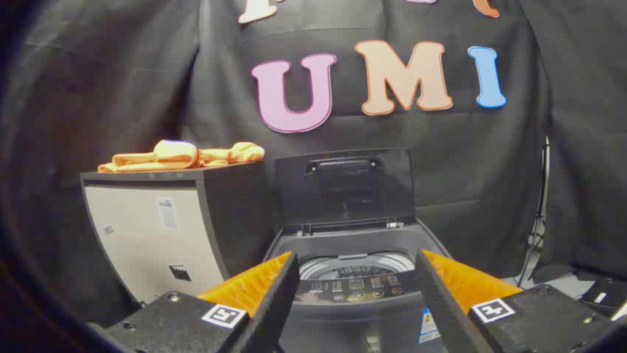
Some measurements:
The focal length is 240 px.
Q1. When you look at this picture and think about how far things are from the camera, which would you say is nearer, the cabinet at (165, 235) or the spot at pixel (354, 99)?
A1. the cabinet at (165, 235)

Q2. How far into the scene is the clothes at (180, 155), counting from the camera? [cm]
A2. 38.7 centimetres

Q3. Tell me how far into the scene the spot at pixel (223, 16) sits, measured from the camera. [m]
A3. 0.730 metres

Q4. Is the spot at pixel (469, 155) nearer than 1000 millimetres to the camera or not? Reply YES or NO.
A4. YES

